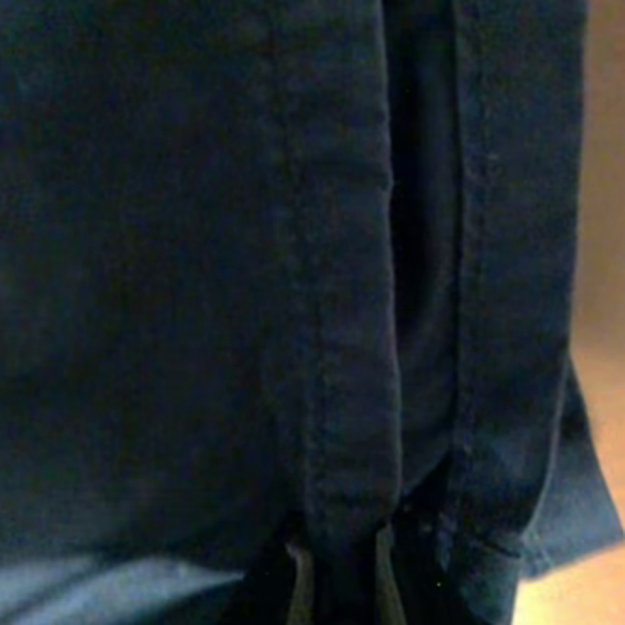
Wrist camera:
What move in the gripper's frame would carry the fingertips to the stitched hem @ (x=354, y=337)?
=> right: 0.1 inches, up: 1.3 inches and forward: 0.3 inches
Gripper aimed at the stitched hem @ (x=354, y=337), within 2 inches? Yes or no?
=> yes
